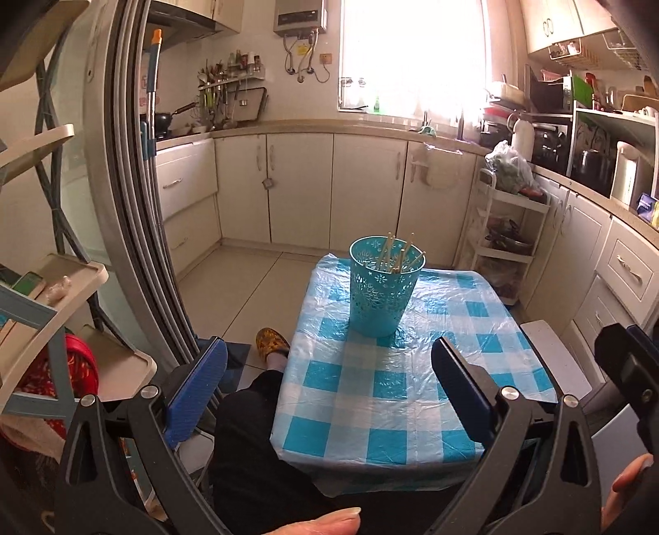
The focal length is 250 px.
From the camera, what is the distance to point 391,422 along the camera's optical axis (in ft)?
1.034

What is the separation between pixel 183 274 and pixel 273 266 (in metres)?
0.545

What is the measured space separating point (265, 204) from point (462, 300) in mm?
1197

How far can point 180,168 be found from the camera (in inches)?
40.72

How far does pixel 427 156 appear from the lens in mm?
1002

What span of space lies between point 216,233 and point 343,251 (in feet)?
2.746

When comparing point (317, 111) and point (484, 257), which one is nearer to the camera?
point (484, 257)

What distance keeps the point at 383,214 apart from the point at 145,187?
46.44 inches

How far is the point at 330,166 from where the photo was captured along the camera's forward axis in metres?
1.243

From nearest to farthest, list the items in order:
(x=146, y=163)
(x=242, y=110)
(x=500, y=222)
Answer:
(x=146, y=163) → (x=500, y=222) → (x=242, y=110)

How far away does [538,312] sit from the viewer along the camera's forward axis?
913mm

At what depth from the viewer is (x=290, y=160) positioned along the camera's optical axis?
1.263 meters

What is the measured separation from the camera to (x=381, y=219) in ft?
4.375

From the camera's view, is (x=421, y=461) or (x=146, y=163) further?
(x=146, y=163)

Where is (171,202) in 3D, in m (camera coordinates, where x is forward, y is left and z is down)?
(1.036, 0.761, -0.321)

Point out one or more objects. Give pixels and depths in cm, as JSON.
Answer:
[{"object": "pale wooden chopsticks", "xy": [401, 259], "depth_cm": 45.5}]

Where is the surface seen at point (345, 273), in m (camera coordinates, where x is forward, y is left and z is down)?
(0.647, -0.045, 0.012)

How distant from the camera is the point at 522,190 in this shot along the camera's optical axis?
0.846 m
